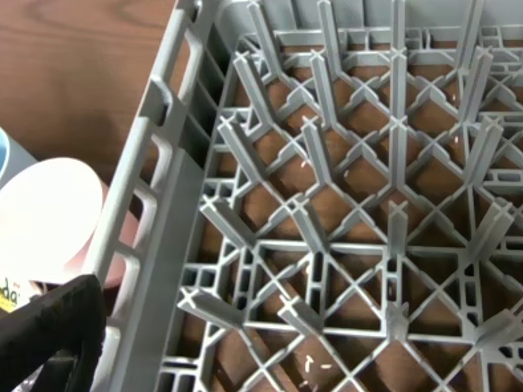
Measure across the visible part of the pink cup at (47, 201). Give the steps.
Physical size ≈ 7.6 cm
Edge pixels: (22, 278), (61, 158)
Size in the image = sqrt((61 - 22)^2 + (278 - 158)^2) = 126 px
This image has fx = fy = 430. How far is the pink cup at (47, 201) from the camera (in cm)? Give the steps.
Depth = focal length * physical size / size in the image = 430 * 7.6 / 126 = 25.9 cm
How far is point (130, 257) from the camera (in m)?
0.254
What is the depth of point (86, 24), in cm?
47.6
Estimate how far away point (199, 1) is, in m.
0.341
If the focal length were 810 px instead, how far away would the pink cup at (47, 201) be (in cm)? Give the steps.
Depth = focal length * physical size / size in the image = 810 * 7.6 / 126 = 48.9 cm
